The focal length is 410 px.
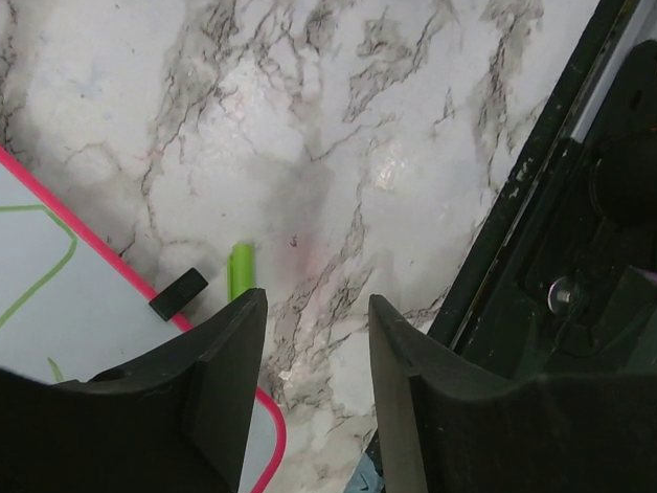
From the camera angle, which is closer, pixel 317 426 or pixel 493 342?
pixel 317 426

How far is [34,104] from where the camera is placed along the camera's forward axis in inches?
8.60

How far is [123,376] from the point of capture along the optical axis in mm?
71

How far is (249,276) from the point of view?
0.239 meters

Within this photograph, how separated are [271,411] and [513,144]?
230 mm

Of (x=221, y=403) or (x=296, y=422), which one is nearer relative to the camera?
(x=221, y=403)

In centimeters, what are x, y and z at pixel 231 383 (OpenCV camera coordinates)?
(-2.3, 3.3, 9.8)

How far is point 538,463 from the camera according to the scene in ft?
0.111

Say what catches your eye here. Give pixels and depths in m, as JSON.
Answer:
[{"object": "small green cap", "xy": [242, 271], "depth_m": 0.236}, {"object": "black rail", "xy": [558, 207], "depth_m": 0.283}]

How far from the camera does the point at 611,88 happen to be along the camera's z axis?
11.34 inches

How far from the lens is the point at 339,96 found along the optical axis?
9.91 inches

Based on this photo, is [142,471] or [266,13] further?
[266,13]

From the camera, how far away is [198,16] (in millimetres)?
233

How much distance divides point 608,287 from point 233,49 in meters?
0.298

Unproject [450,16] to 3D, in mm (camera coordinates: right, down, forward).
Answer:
(79, -148, 264)

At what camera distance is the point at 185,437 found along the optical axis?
0.068 meters

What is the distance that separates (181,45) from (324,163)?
0.105 metres

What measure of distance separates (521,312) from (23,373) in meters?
0.288
